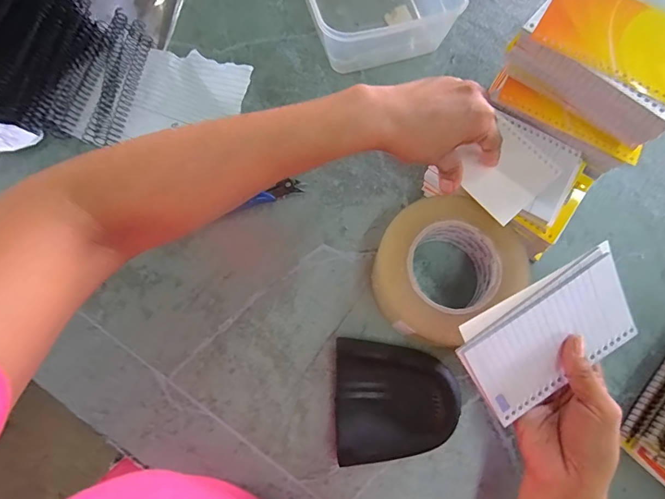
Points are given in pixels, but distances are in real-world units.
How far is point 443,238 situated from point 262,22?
0.331 meters

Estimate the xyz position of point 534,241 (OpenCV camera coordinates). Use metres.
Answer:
(0.184, -0.007, 0.361)

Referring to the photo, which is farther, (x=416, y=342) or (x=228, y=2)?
(x=228, y=2)

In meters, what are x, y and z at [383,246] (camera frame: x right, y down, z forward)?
(0.044, -0.002, 0.348)

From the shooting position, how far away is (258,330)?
37.7 cm

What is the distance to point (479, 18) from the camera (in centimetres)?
48.5

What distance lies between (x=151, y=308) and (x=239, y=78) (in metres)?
0.249

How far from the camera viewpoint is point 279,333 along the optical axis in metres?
0.376

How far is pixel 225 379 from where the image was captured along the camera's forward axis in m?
0.366

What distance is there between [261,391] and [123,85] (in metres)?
0.352

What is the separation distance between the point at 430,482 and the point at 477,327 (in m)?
0.157

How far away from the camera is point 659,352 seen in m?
0.371

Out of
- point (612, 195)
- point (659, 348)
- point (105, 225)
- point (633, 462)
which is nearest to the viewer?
point (105, 225)

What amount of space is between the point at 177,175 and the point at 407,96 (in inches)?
6.20

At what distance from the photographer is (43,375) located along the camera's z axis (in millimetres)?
367

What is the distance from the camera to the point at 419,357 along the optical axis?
0.348m

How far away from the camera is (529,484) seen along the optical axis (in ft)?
0.952

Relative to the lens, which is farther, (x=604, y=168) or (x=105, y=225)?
(x=604, y=168)

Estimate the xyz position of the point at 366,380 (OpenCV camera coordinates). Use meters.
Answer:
(0.030, 0.112, 0.344)

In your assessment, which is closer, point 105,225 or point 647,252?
point 105,225

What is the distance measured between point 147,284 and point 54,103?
213 millimetres

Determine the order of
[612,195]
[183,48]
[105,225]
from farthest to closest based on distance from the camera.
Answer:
[183,48]
[612,195]
[105,225]

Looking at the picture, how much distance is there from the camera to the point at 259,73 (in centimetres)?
45.0
